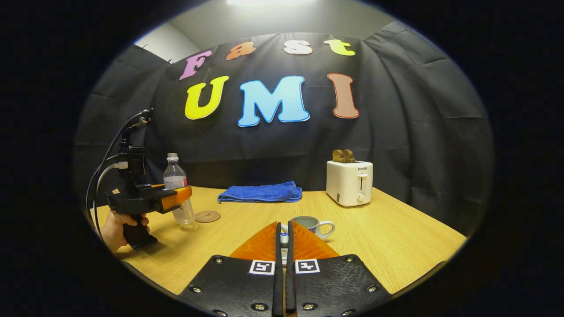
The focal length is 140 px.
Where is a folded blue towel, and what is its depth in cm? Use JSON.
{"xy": [262, 193], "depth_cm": 58.3}
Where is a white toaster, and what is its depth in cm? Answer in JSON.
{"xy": [350, 182], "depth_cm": 41.1}
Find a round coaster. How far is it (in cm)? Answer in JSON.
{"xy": [207, 215], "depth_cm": 37.1}
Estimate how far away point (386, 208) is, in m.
0.35
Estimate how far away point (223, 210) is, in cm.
43.8
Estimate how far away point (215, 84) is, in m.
0.66
